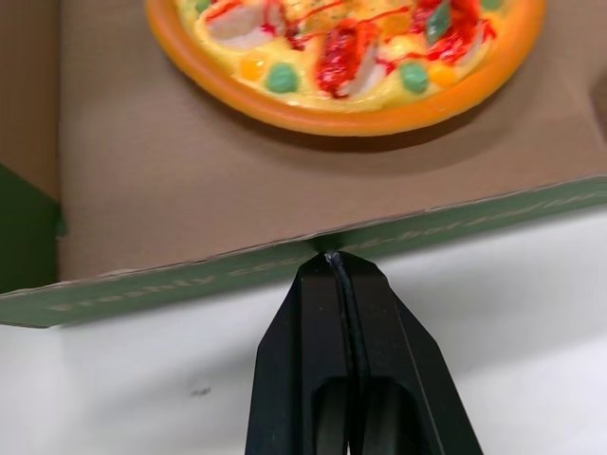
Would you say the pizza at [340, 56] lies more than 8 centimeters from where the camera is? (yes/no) yes
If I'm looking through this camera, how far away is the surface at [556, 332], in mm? 128 millimeters
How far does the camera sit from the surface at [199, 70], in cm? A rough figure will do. 14 centimeters
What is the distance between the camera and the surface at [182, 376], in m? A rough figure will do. 0.12 meters
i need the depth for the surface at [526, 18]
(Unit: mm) 145 millimeters
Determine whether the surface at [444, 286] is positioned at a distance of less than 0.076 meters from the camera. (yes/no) no
